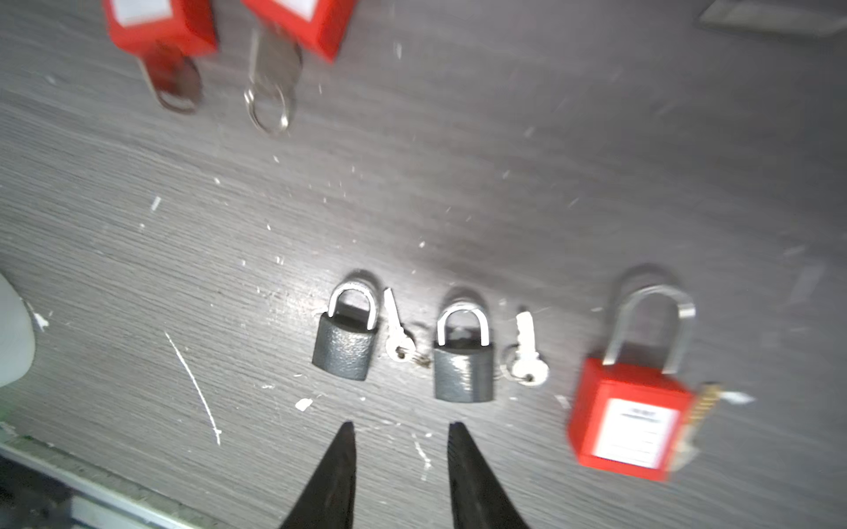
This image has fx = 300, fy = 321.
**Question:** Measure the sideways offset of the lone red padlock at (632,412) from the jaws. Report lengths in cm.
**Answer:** right: 10.5 centimeters

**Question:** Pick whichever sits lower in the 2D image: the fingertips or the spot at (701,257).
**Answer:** the fingertips

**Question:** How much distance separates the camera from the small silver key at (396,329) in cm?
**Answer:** 16.3 centimeters

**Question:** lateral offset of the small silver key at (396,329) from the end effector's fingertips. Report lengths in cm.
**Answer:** left: 0.3 centimeters

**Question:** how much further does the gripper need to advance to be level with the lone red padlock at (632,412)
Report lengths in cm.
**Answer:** 3.0 centimeters

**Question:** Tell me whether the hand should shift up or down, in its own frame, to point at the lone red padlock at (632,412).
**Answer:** down

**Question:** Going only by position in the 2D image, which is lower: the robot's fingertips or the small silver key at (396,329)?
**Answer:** the robot's fingertips

